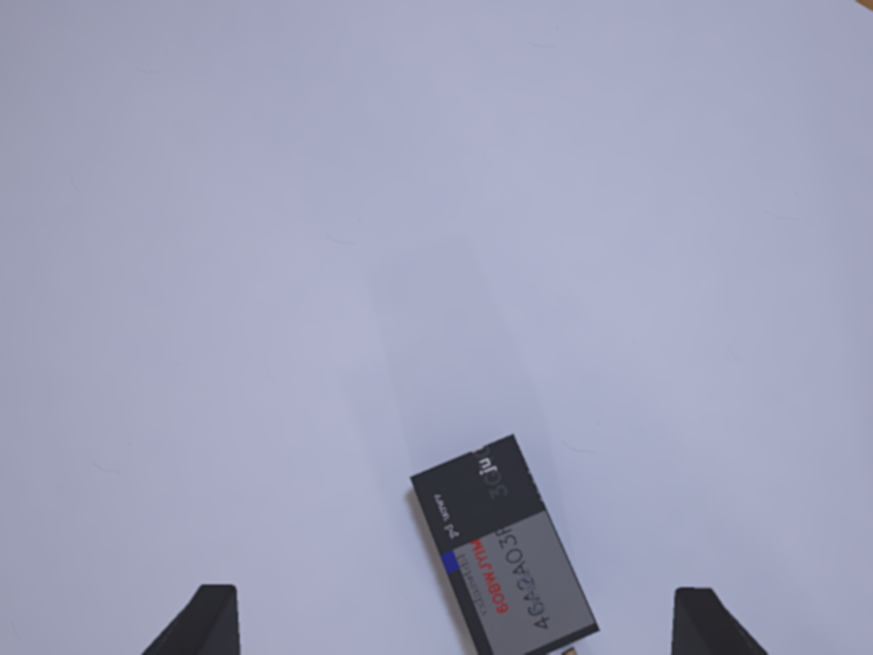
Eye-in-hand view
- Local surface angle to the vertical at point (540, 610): 90 degrees
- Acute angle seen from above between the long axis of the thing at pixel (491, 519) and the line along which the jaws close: 68 degrees
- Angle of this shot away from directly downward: 17 degrees
